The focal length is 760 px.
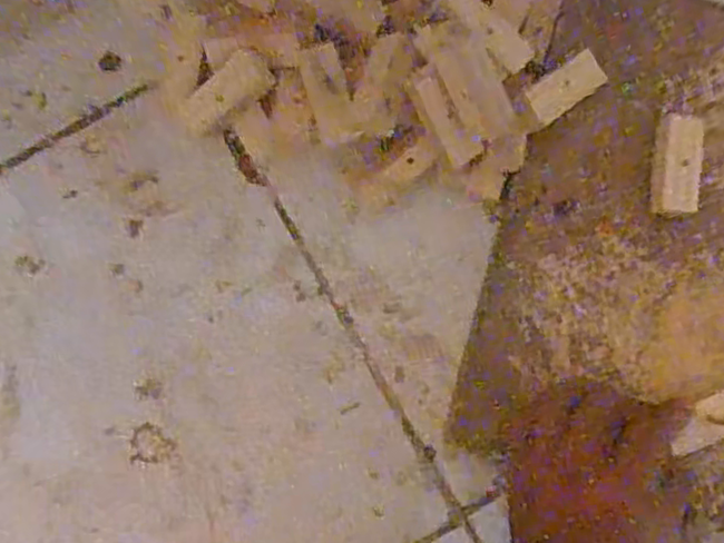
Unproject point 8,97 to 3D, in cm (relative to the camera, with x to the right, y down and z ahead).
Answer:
(-19.8, -9.7, 42.5)

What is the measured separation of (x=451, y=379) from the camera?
0.419 metres

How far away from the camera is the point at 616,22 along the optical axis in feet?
1.362

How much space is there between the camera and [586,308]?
406 millimetres

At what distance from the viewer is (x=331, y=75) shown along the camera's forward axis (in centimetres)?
40.9

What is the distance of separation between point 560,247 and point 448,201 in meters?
0.066

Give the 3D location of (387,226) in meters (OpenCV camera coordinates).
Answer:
(0.014, -0.025, 0.425)

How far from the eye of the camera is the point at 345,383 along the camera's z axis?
1.391 ft

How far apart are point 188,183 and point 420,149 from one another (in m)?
0.131

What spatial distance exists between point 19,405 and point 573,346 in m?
0.301

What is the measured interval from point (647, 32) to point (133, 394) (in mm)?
345

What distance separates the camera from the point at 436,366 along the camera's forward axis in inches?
16.57

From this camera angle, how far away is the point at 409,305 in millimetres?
425

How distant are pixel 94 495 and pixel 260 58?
0.252 m

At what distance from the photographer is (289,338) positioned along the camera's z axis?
16.78 inches

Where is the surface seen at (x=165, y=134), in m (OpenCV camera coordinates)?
(-0.109, -0.076, 0.423)

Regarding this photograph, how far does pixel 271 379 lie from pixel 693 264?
238 mm

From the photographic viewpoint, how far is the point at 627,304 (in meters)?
0.405
